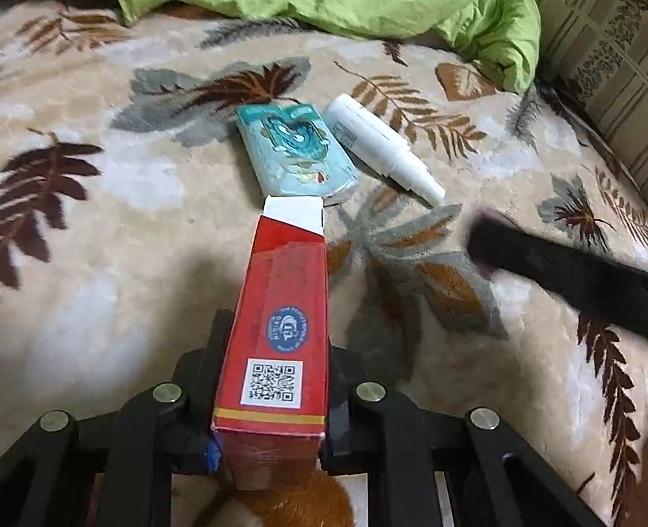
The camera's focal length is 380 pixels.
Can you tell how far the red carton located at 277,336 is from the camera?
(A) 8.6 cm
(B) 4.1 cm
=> A
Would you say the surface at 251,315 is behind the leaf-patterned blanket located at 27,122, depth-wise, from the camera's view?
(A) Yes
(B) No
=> B
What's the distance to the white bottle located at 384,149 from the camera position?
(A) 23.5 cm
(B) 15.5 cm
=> A
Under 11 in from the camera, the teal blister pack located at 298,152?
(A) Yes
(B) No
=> A
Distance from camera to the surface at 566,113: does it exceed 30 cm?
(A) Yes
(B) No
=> A
